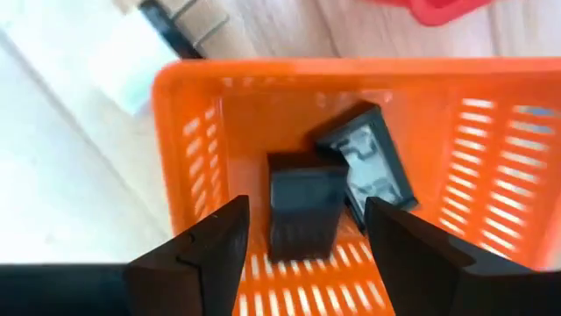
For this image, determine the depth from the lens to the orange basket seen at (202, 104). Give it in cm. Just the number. 10.8
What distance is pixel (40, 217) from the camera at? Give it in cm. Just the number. 14.1
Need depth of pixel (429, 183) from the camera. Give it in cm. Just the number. 16.5
